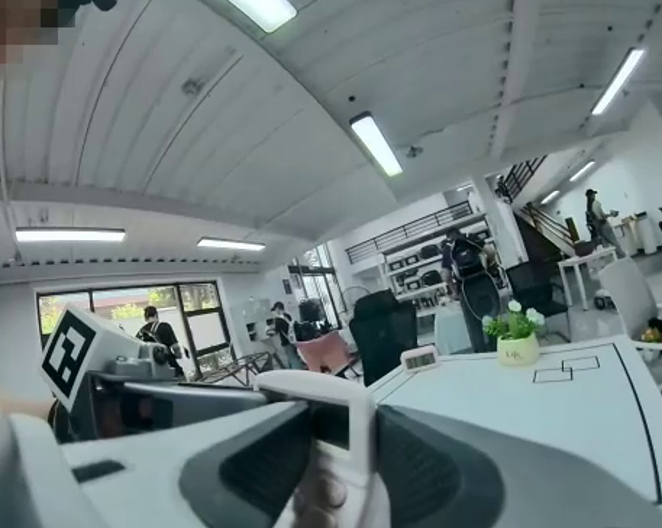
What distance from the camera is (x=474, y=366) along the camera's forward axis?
21.97 inches

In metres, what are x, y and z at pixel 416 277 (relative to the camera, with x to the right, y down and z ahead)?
(1.404, 0.191, 3.438)

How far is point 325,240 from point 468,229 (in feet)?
8.737

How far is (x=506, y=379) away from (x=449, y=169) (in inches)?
160.18

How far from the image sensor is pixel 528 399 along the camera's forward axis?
0.973 ft

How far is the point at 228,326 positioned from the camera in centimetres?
406.7

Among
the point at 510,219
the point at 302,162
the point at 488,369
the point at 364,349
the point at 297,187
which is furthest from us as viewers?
the point at 510,219

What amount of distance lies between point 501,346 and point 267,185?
9.591 ft

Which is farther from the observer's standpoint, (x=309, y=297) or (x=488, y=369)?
(x=309, y=297)

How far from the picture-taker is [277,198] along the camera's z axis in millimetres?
3129

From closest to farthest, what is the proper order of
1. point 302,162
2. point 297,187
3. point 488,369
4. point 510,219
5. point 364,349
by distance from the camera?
point 488,369
point 364,349
point 302,162
point 297,187
point 510,219

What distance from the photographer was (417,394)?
1.751ft

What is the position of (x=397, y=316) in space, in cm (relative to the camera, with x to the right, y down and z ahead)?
(46.5, 35.8, 144.7)

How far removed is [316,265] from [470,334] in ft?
10.812

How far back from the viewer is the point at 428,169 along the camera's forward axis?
3.390m

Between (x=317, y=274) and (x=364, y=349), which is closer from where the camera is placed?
(x=364, y=349)

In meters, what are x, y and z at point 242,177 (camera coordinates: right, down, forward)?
(-1.035, -1.038, 2.485)

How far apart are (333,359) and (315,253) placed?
8.502ft

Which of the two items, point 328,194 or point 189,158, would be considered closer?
point 189,158

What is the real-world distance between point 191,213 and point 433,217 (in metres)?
4.094

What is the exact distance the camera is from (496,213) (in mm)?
3147

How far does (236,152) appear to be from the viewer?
210.1 centimetres

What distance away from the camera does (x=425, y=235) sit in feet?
11.072
